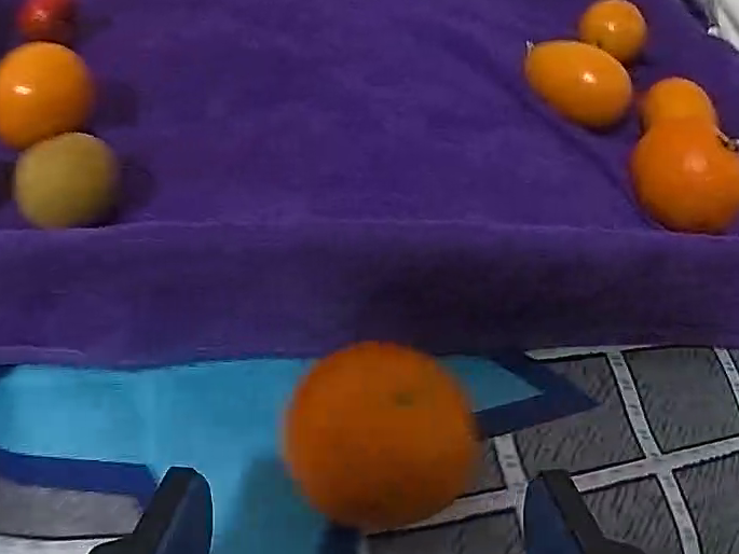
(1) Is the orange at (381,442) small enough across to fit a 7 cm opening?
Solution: yes
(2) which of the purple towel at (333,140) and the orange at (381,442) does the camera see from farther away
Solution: purple towel
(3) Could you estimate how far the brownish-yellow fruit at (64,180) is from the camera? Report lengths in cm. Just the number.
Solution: 16
